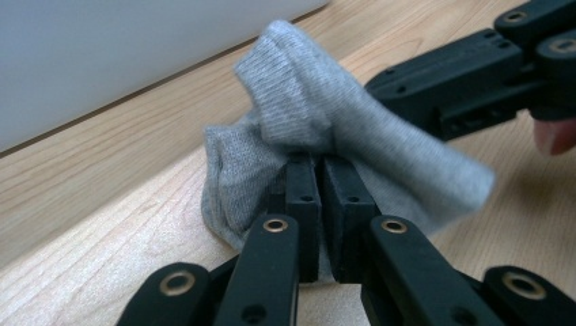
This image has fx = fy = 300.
Using depth, how far is the grey sock at (326, 116) from pixel (294, 222), in metres? -> 0.030
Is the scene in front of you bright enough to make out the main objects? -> Yes, there is enough light to make out the main objects clearly.
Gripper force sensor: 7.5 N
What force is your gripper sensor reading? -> My gripper force sensor reads 7.5 N.
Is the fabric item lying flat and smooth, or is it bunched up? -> The fabric is bunched up and folded over.
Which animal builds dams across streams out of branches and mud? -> Beavers build dams across streams out of branches and mud.
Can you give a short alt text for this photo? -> Black robot grippers handling a piece of grey knitted fabric on a light wood surface.
